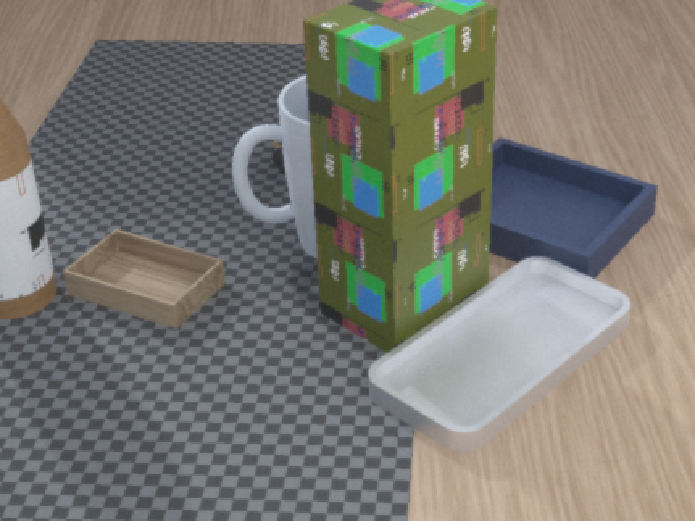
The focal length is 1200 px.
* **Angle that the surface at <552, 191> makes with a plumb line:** 90°
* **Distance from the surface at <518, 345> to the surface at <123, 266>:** 269 mm
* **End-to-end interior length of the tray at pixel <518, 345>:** 157 mm
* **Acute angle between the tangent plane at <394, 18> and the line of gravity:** 90°
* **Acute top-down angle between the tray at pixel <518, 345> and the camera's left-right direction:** 45°
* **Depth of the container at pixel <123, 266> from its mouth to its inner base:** 16 mm
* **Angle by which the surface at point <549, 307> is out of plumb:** 90°
